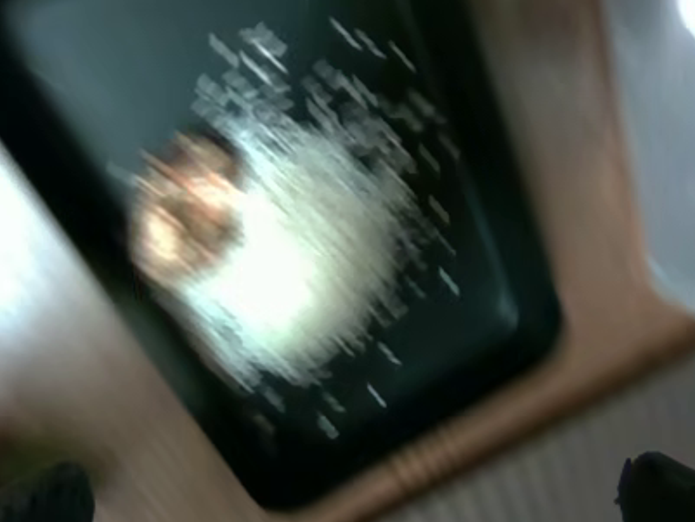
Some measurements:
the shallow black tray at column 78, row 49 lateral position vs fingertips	11cm left
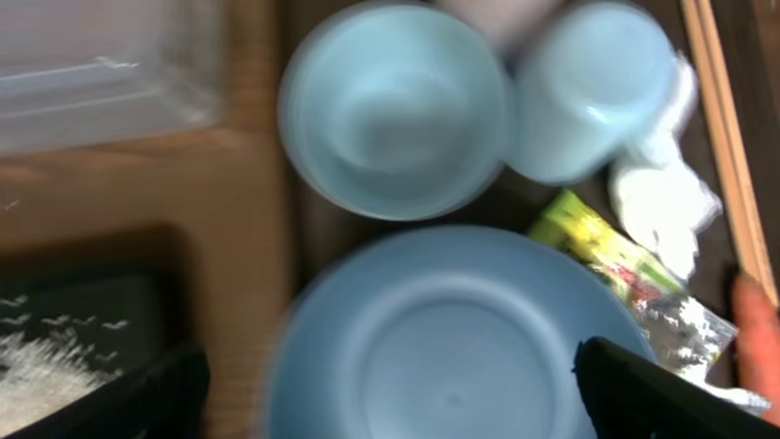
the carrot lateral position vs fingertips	20cm right
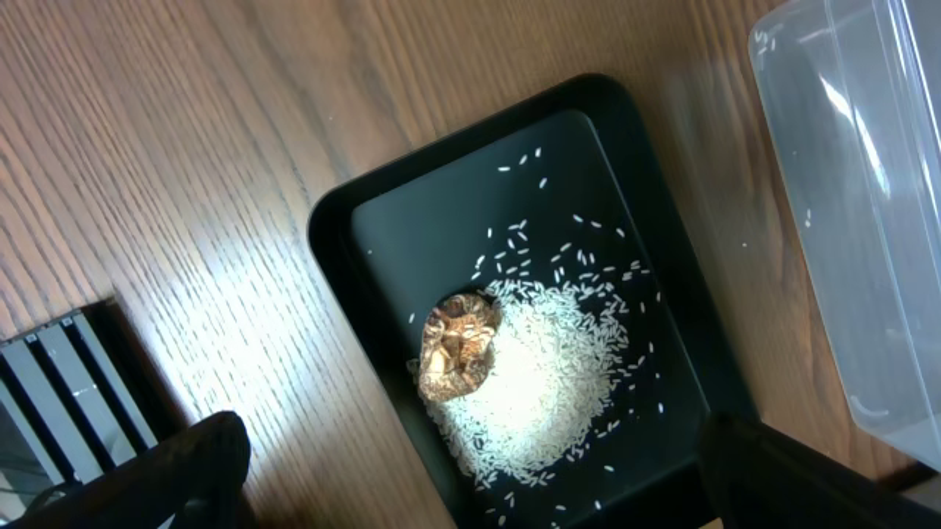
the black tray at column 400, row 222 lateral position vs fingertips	4cm left
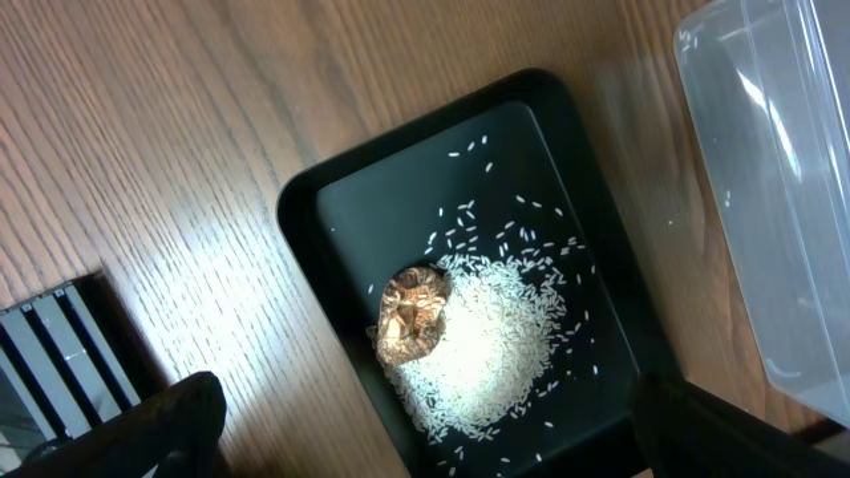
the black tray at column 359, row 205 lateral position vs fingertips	4cm left
